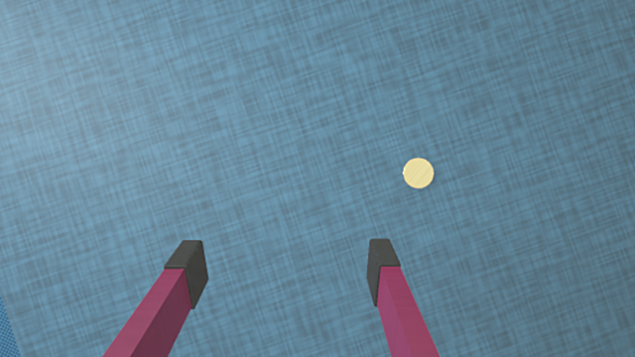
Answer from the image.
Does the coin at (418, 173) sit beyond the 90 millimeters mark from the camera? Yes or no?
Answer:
yes
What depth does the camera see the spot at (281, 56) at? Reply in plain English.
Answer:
204 millimeters or so.
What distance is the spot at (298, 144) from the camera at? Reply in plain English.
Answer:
I'd say 203 millimeters.
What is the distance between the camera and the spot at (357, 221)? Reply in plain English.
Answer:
Looks like 202 millimeters.
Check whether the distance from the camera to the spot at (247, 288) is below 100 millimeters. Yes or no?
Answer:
no
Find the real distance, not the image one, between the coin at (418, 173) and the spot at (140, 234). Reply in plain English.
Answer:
Around 198 millimeters.
